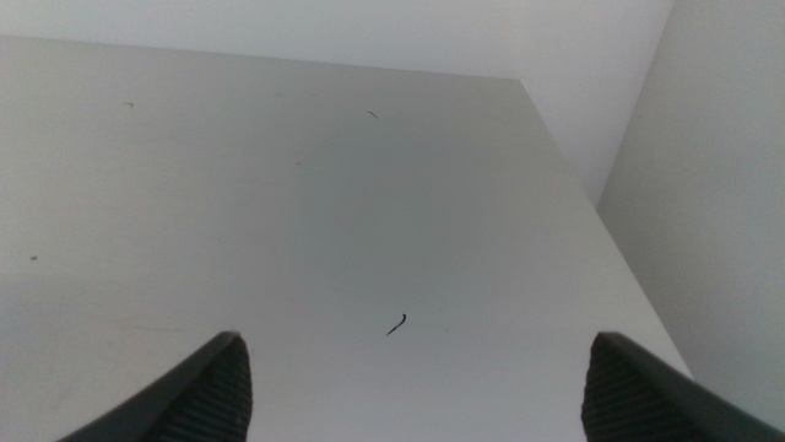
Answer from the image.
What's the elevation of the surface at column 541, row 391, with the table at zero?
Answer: 0.0 in
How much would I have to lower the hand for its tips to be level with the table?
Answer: 4.8 in
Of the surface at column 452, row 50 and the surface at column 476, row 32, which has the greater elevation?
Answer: the surface at column 476, row 32
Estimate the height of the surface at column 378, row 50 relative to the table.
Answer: 0.8 in
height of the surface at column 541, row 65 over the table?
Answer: 0.7 in
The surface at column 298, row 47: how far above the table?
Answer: 0.6 in
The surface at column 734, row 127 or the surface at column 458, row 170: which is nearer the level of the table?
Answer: the surface at column 458, row 170
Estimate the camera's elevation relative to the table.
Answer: 8.5 in
